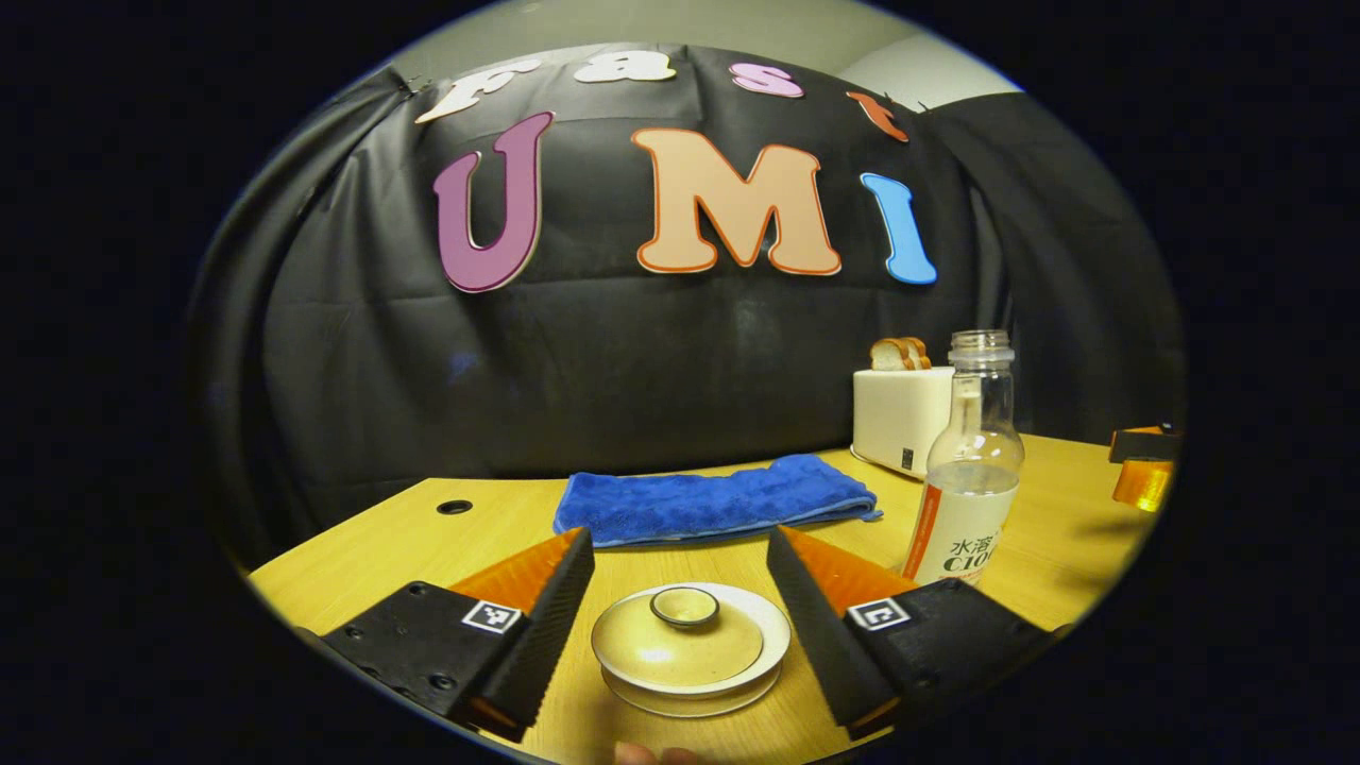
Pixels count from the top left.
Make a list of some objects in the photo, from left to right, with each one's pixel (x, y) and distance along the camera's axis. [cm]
- purple letter U: [471, 267]; 40.4 cm
- orange letter M: [690, 172]; 42.0 cm
- blue towel: [796, 489]; 32.8 cm
- white toaster: [898, 415]; 39.9 cm
- bread slice: [902, 353]; 40.2 cm
- blue letter I: [907, 262]; 51.3 cm

